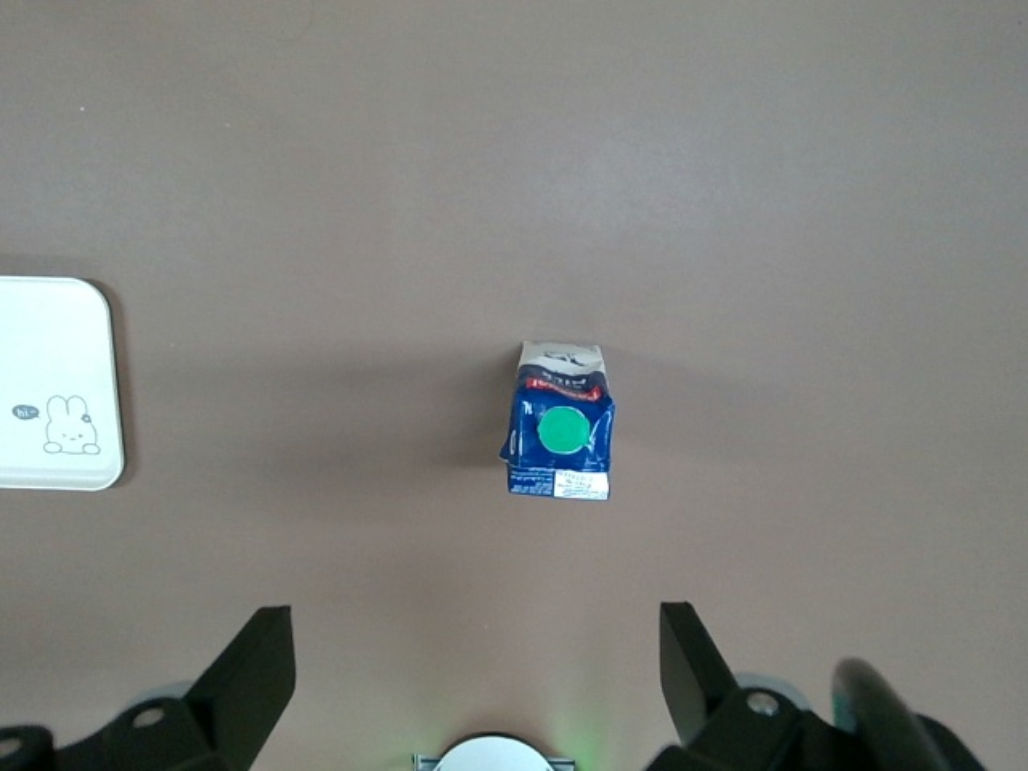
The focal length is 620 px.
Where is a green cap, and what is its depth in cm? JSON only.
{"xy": [566, 429], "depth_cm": 42.1}
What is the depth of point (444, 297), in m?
0.608
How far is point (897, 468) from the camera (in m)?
0.631
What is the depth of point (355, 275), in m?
0.606
